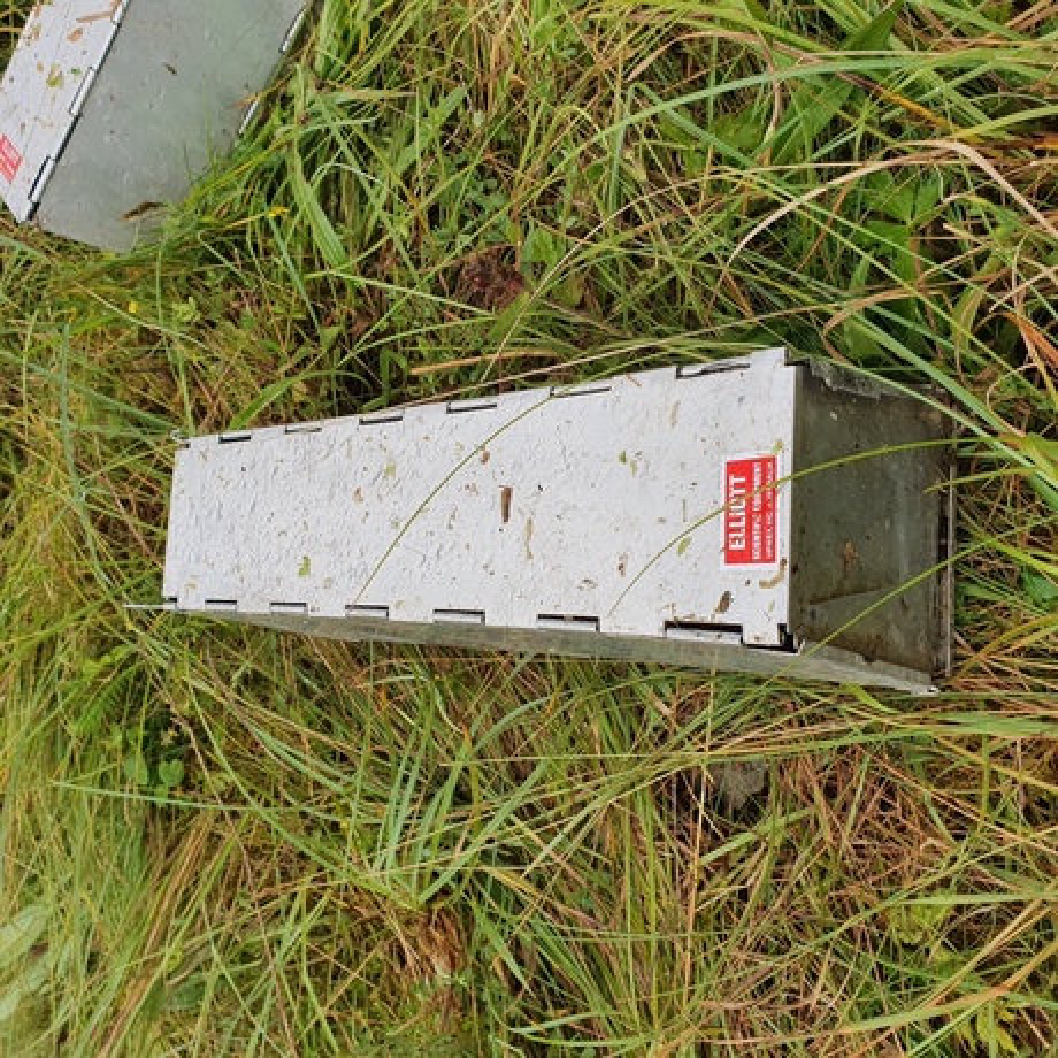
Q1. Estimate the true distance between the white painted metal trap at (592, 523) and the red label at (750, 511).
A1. 0.080 m

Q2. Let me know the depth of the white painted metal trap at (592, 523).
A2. 0.712 m

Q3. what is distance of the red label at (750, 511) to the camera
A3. 0.660 m

